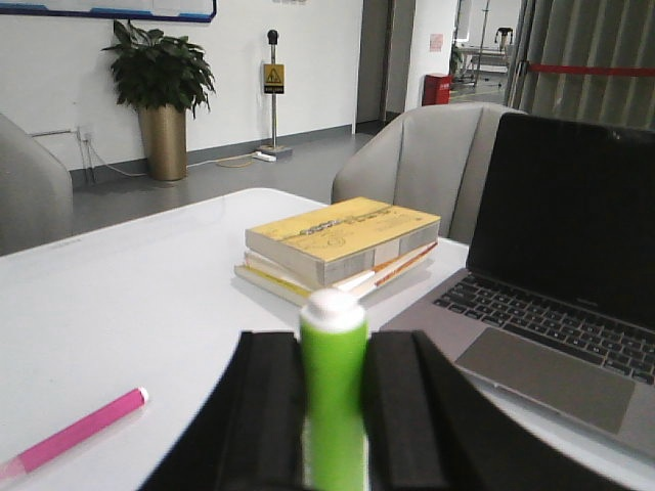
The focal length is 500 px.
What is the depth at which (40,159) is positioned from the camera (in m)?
0.999

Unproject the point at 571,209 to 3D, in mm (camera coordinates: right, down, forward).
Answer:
(276, -27, 566)

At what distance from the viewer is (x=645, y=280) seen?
21.01 inches

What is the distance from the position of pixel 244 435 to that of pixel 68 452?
1.161 ft

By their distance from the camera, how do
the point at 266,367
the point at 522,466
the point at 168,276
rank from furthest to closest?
the point at 168,276
the point at 266,367
the point at 522,466

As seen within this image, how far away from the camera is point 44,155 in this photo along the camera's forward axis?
3.310 ft

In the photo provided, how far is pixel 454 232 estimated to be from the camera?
1.060m

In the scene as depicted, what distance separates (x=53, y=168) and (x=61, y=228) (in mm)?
123

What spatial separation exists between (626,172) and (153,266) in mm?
559

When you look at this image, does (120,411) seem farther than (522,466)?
Yes

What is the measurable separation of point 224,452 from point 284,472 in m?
0.010

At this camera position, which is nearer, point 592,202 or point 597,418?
point 597,418

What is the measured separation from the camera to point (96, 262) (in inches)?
25.81

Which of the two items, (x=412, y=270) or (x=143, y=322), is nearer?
(x=143, y=322)

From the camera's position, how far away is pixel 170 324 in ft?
1.724

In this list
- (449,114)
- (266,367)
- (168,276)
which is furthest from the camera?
(449,114)

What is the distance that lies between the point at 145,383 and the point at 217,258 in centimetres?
25.9

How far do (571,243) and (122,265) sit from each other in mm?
545

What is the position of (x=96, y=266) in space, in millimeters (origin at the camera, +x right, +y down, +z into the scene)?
(-290, 42, 646)

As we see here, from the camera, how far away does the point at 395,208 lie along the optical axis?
0.688m

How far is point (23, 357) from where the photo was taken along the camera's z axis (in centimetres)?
46.8

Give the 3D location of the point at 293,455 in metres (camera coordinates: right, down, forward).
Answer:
(-0.005, 0.035, 0.079)

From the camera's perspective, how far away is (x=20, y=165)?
0.971m
